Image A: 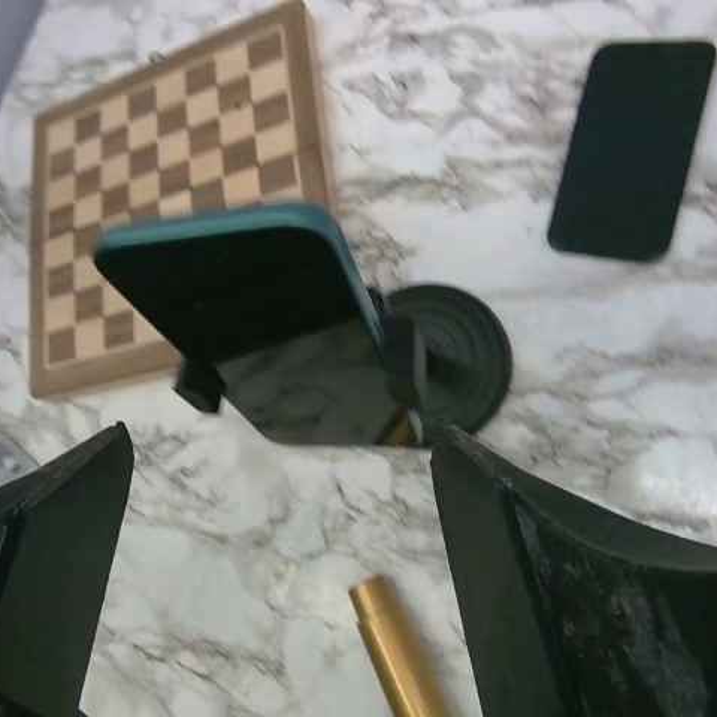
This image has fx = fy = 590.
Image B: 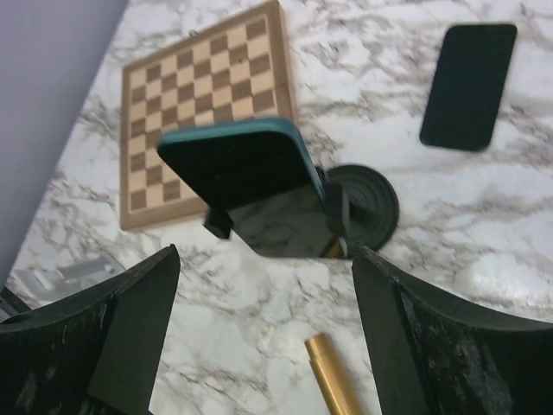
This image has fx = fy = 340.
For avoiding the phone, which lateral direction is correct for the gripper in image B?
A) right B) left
B) left
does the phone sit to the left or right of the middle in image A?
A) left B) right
B) right
